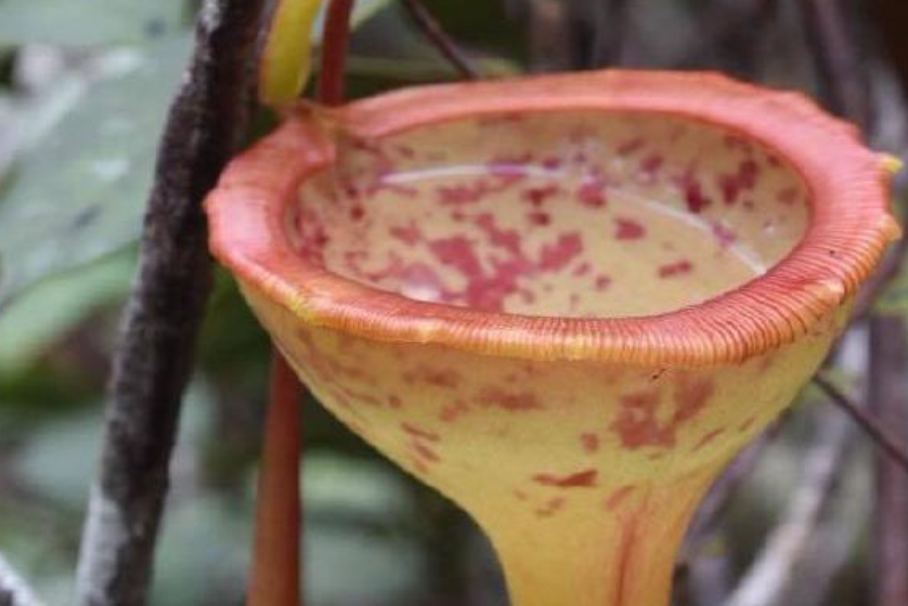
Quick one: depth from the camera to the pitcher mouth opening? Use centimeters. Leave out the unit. 32
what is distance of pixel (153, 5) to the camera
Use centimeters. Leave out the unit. 39
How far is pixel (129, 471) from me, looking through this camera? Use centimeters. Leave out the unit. 30
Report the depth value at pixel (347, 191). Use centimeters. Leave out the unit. 31
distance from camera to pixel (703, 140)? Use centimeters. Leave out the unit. 31
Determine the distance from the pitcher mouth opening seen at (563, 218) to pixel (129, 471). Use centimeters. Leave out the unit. 6
